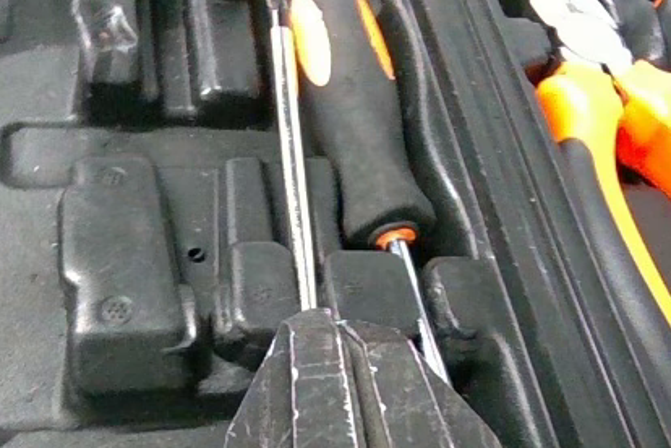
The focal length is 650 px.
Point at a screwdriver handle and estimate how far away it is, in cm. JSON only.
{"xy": [350, 94], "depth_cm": 14.6}
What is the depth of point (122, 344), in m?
0.111
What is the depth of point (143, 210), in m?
0.123
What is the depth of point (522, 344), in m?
0.124
